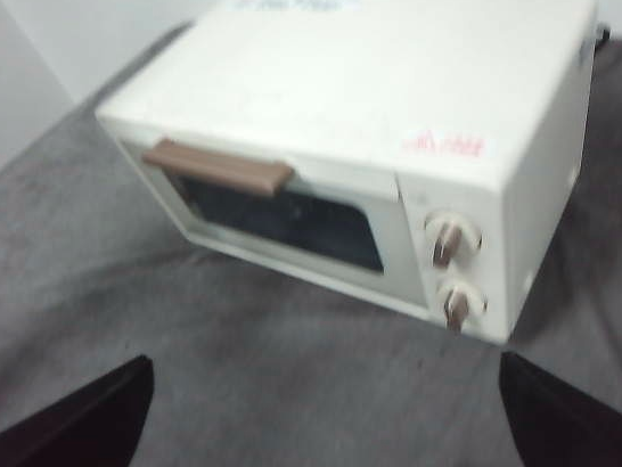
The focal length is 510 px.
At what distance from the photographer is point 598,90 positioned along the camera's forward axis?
1.937 ft

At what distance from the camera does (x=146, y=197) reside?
2.310ft

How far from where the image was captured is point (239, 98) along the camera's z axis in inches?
15.84

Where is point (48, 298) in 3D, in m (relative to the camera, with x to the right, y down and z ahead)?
(-0.313, 0.079, 0.624)

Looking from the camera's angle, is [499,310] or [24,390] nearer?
[499,310]

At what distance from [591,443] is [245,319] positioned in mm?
453

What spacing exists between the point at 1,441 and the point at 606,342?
16.88 inches

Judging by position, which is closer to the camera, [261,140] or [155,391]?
[261,140]

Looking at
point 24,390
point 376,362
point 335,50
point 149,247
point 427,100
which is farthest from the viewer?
point 149,247

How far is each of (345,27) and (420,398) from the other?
0.309 m

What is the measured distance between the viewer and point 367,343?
1.513ft

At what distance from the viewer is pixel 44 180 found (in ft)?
2.649

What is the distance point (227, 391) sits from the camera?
0.470 m

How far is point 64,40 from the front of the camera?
131.8cm

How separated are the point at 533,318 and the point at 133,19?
1021 mm

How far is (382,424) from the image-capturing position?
40.9cm

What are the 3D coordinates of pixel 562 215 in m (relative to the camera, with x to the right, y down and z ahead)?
(0.242, -0.017, 0.492)

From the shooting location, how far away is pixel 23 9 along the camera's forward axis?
1.300 metres

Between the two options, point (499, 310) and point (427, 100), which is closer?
point (427, 100)

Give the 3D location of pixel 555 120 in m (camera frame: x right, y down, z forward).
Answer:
(0.156, -0.073, 0.328)

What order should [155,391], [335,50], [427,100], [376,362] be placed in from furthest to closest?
[155,391] → [376,362] → [335,50] → [427,100]

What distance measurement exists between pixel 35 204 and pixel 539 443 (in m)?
0.809

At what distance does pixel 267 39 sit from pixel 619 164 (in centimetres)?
36.6
